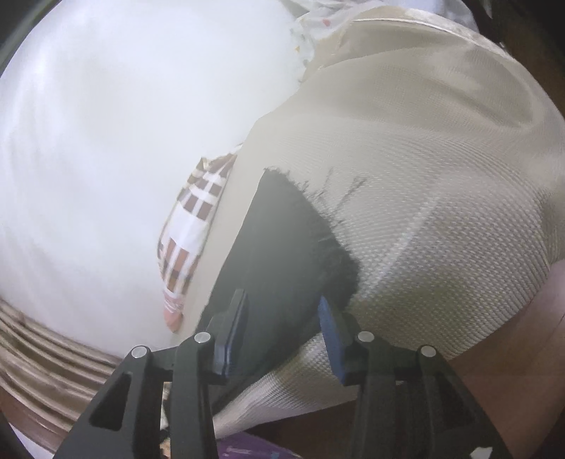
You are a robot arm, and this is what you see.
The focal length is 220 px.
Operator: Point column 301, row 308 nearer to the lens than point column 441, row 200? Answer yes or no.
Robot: no
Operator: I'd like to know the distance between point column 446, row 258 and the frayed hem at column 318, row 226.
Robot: 0.086 m
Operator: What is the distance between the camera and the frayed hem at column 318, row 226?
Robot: 0.145 m
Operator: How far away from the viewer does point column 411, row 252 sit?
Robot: 0.090 m
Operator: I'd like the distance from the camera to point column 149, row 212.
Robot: 0.717 m
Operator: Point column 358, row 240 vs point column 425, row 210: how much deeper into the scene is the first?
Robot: 0.032 m
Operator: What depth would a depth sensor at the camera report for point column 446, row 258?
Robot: 0.076 m
